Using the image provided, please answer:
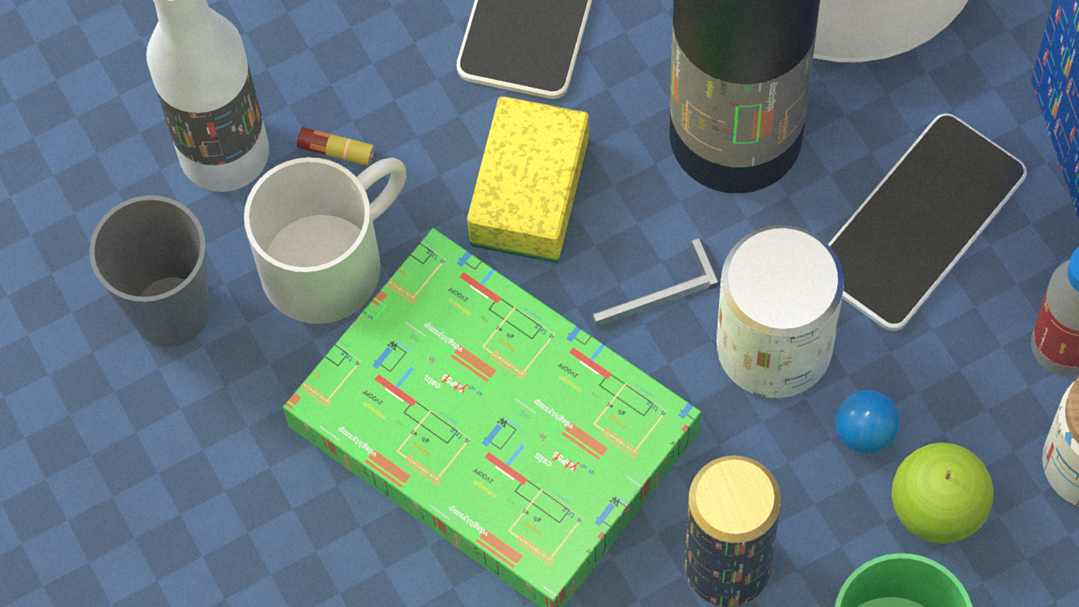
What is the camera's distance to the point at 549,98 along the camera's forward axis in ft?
6.246

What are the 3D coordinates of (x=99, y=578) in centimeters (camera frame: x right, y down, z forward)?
(-27.4, 17.1, 178.4)

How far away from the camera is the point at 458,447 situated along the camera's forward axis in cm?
177.3

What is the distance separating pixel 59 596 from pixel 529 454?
30.5 centimetres

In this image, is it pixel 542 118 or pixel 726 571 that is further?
pixel 542 118

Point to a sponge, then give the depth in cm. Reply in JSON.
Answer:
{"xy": [529, 179], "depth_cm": 183.8}

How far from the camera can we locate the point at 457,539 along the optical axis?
1.767 metres

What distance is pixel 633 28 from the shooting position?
1.925 m

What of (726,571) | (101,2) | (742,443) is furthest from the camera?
(101,2)

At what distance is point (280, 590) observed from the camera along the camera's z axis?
5.832ft

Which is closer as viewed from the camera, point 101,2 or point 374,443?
point 374,443

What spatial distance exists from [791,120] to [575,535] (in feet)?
0.972

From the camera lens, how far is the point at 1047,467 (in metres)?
1.777

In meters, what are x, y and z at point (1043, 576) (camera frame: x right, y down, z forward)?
(0.310, 0.168, 1.767)

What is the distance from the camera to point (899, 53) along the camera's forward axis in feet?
6.125

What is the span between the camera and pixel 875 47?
1894mm

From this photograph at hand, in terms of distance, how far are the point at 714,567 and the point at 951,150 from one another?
353mm

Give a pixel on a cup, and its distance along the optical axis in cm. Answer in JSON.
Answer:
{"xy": [154, 264], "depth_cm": 184.1}

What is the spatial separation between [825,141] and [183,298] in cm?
43.8
